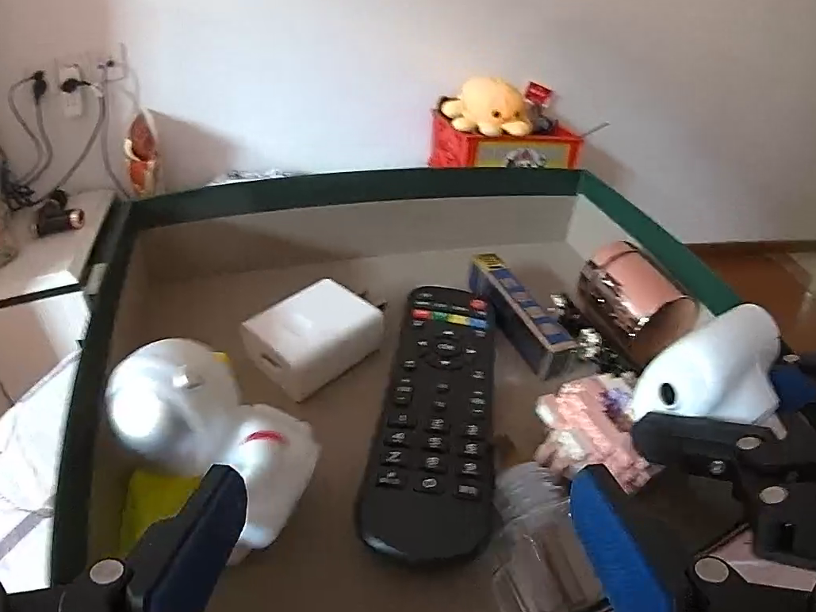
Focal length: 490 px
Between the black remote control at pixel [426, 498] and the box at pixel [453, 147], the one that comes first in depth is the black remote control.
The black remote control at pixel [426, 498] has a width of 4.2 cm.
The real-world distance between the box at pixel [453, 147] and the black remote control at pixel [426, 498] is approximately 106.5 cm.
